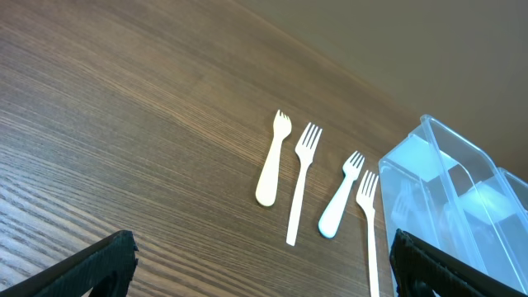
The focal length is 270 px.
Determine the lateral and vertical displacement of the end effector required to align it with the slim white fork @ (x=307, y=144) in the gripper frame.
0.058 m right, 0.082 m down
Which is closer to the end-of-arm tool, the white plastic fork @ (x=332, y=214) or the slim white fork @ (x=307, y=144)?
the white plastic fork
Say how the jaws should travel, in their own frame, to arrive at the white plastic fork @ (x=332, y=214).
0.078 m right, 0.129 m down, 0.170 m forward
